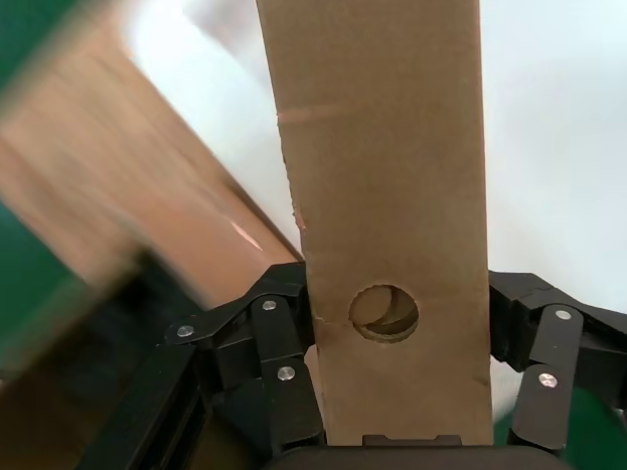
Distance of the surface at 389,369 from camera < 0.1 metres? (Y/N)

N.

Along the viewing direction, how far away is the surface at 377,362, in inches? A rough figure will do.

Somewhere near 5 inches.

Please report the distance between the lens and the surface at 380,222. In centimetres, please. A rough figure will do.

Estimated at 12 centimetres.

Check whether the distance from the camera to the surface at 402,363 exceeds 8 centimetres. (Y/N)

Y.

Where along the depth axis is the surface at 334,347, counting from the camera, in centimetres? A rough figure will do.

Roughly 13 centimetres.

